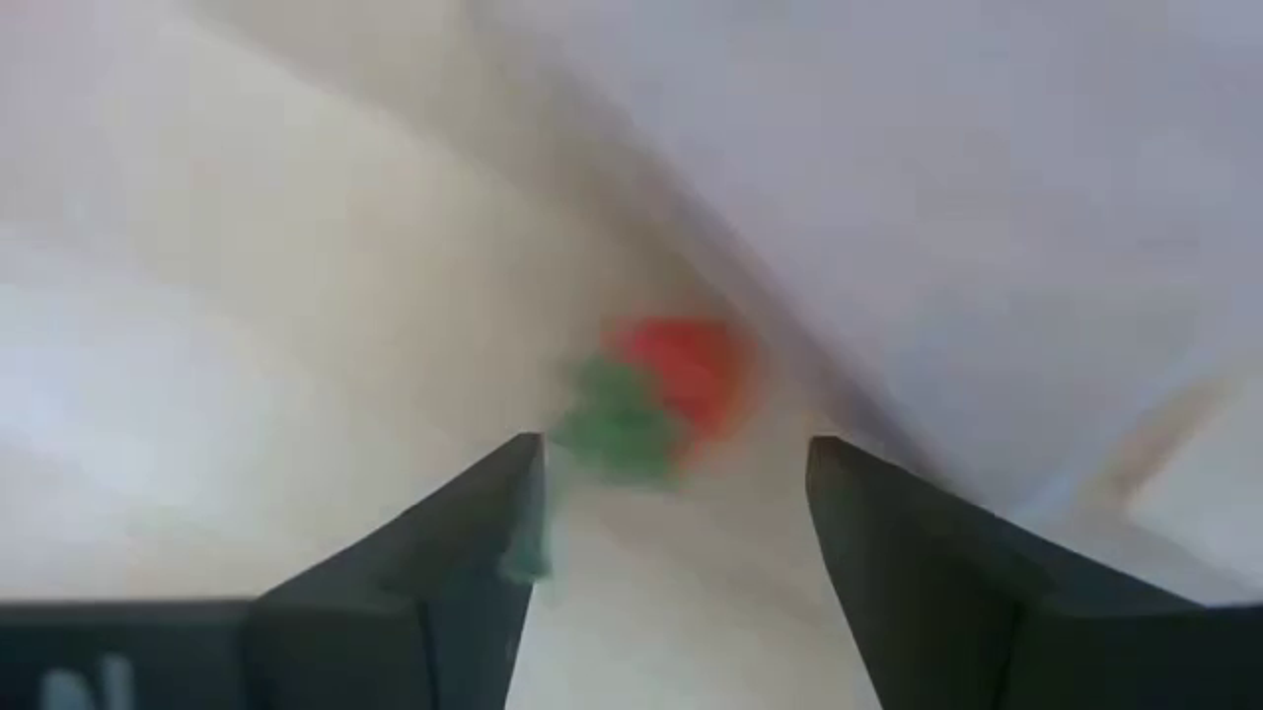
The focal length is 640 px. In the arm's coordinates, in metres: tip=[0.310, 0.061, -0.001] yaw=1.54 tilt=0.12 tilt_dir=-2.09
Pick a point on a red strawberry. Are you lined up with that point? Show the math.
Red strawberry: pixel (679, 385)
Where the gripper would land: (694, 445)
Error right in the picture ≈ -0.003 m
Error up in the picture ≈ 0.011 m
Picture right, in the arm's axes = (cos(yaw), sin(yaw)) = (cos(1.54), sin(1.54)) = (0.031, 1.000)
Picture up, in the arm's axes = (-sin(yaw), cos(yaw)) = (-1.000, 0.031)
Move = error right × picture right + error up × picture up = -0.003 × (0.031, 1.000) + 0.011 × (-1.000, 0.031) = (-0.011, -0.003) m
Target = tip + move = (0.310, 0.061) + (-0.011, -0.003) = (0.299, 0.058) m
Length of the move = √((-0.011)² + (-0.003)²) = 0.011 m
Lined up (within 0.02 m)? 0.011 < 0.02, so yes
